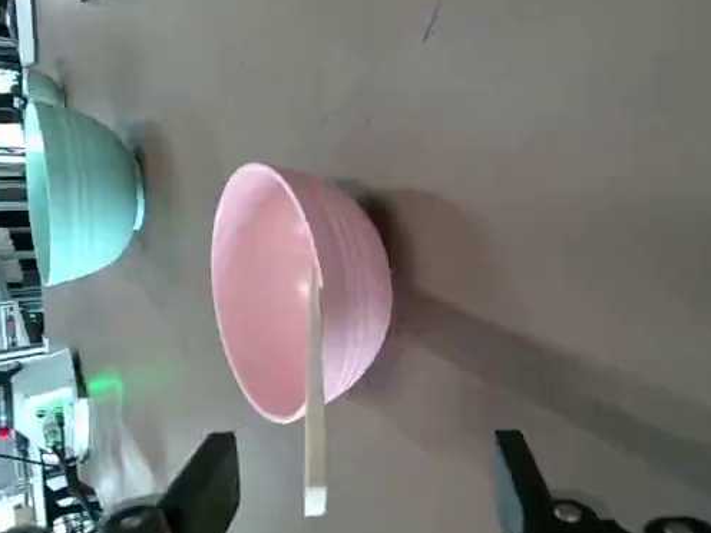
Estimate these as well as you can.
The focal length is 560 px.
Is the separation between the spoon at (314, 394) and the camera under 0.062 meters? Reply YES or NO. NO.
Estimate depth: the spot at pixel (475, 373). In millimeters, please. Approximately 230 millimeters.
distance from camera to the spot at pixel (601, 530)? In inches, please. Approximately 3.9 inches.
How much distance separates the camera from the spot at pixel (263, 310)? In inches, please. Approximately 12.3 inches.
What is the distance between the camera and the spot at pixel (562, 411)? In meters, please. Approximately 0.194 meters.
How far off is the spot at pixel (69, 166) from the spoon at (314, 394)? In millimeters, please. Approximately 500 millimeters.
